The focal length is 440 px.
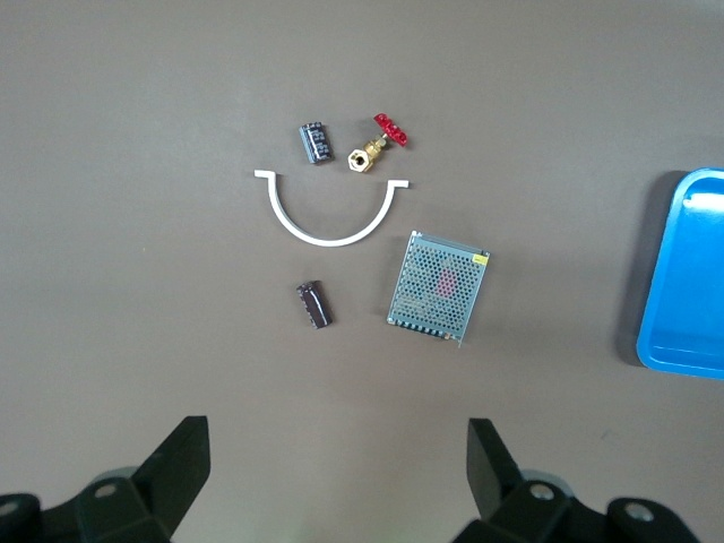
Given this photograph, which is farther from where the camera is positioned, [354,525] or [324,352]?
[354,525]

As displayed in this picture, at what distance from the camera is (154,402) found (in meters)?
0.649

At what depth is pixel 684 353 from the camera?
59.1 centimetres

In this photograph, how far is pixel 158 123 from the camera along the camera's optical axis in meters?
0.579

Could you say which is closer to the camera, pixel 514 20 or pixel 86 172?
pixel 514 20

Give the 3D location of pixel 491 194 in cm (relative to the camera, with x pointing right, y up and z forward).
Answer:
(16.6, 10.8, 57.6)

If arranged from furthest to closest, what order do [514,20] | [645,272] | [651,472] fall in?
[651,472] → [645,272] → [514,20]

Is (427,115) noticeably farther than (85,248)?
No

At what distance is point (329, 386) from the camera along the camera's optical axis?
63.3 centimetres

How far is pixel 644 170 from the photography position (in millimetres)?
562

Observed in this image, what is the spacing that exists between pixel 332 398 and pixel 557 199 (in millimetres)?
414

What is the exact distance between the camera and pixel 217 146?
581 mm

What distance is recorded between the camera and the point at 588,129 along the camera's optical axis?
557 millimetres

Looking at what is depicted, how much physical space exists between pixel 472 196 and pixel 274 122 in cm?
27.7

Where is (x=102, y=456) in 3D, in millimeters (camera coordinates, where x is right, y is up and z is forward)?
(-405, -277, 668)

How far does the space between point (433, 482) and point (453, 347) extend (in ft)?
0.696

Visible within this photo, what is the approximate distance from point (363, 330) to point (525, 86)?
0.383 meters

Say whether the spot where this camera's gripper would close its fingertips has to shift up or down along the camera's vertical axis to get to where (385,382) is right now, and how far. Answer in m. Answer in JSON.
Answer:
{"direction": "down", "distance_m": 0.090}

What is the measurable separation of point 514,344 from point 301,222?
33.9 cm

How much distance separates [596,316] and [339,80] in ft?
1.529

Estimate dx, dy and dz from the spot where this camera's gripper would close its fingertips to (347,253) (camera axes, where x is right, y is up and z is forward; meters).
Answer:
(-0.014, 0.093, 0.434)

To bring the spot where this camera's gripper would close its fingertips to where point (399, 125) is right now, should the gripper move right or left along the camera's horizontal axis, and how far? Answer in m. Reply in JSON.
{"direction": "right", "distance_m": 0.055}

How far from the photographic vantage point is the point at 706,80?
0.541 metres

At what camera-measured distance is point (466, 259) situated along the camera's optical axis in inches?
21.75

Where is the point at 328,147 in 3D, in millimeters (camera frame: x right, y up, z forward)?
(-47, 164, 558)

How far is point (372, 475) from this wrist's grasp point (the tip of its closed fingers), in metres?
0.545

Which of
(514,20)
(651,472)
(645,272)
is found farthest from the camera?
(651,472)
